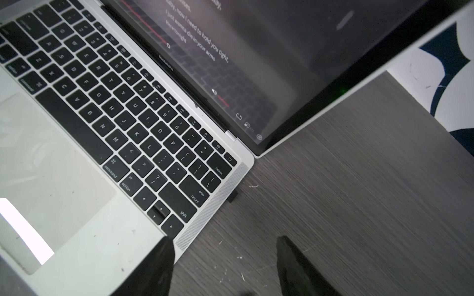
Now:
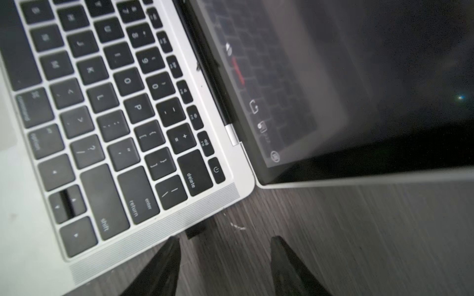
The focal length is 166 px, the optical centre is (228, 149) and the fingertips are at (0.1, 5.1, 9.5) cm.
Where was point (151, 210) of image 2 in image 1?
[204, 196]
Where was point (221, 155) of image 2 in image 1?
[229, 150]
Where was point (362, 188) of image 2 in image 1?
[312, 130]
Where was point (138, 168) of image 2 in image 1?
[187, 177]
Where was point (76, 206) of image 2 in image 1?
[164, 212]
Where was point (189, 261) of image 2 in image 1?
[235, 216]
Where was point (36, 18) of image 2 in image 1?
[92, 117]
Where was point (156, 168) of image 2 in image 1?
[197, 172]
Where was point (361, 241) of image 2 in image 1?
[324, 164]
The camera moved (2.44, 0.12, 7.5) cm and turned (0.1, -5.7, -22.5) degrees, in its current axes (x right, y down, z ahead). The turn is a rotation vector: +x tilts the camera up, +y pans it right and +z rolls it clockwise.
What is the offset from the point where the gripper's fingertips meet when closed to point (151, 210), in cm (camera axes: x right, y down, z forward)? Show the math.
In image 1: (204, 196)
Lens distortion: small
Without the rotation = (204, 196) rotated by (-0.1, 5.7, 22.5) degrees = (204, 186)
Parallax in x = 204 - 151 = 53 px
Pixels from centre = 204 - 228 = -24 px
Depth = (focal length * move right - pixels from centre * move ahead) / parallax = (166 * 2.44 - (-24) * 7.5) / 53 = (405.04 - (-180)) / 53 = 585.04 / 53 = 11.0 cm
Right of the camera ~ -5.1 cm
Down from the camera ~ 3.8 cm
From the fingertips = (right, down, depth) - fingertips = (-5.1, 3.8, 11.0) - (0.1, 5.1, 9.5) = (-5.2, -1.3, 1.5) cm
Would closing now pinch that exact spot? no
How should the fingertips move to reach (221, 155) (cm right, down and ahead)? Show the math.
In image 1: (229, 150)
Lens distortion: small
Without the rotation = (229, 150) rotated by (-0.1, 5.7, 22.5) degrees = (245, 154)
Parallax in x = 245 - 221 = 24 px
Pixels from centre = 245 - 228 = 17 px
Depth = (focal length * move right - pixels from centre * move ahead) / parallax = (166 * 2.44 - 17 * 7.5) / 24 = (405.04 - 127.5) / 24 = 277.54 / 24 = 11.6 cm
Right of the camera = (x - centre x) * depth / focal length = (221 - 228) * 11.6 / 166 = -0.5 cm
Down from the camera = (y - centre y) * depth / focal length = (155 - 149) * 11.6 / 166 = 0.4 cm
From the fingertips = (right, down, depth) - fingertips = (-0.5, 0.4, 11.6) - (0.1, 5.1, 9.5) = (-0.6, -4.7, 2.1) cm
Would closing now pinch that exact spot? no
